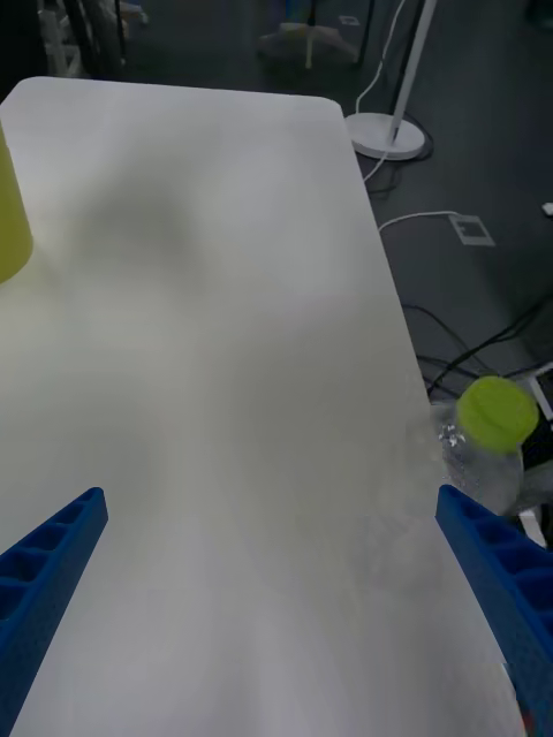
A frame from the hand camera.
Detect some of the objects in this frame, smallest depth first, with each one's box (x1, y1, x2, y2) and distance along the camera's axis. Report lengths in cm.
clear bottle with green cap: [434, 377, 538, 514], 19.4 cm
black cable: [416, 354, 482, 380], 146.6 cm
black cable: [401, 303, 497, 373], 151.4 cm
black cable: [427, 292, 553, 397], 161.2 cm
white floor stand: [346, 0, 437, 161], 230.2 cm
black cable: [368, 112, 434, 196], 235.1 cm
black cable: [114, 0, 127, 59], 281.8 cm
black cable: [354, 0, 376, 68], 286.2 cm

